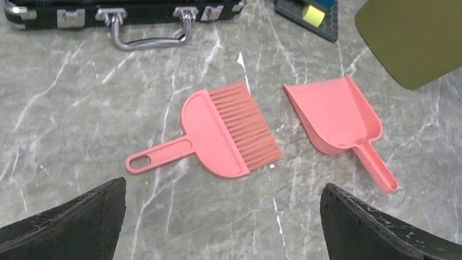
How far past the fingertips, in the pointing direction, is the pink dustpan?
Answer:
0.281 m
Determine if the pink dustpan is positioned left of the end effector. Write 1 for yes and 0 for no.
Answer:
0
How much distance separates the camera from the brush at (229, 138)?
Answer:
0.421 m
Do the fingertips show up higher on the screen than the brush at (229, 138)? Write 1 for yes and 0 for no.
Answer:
0
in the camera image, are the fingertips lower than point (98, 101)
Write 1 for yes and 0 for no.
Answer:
1
